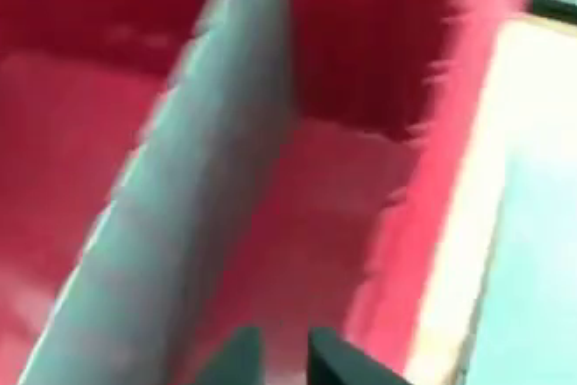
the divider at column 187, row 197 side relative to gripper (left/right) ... Left.
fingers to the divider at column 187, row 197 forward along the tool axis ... 19.7 cm.
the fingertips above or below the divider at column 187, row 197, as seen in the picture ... Below.
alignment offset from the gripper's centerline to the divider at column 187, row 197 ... Left by 3.4 cm, down by 2.4 cm.
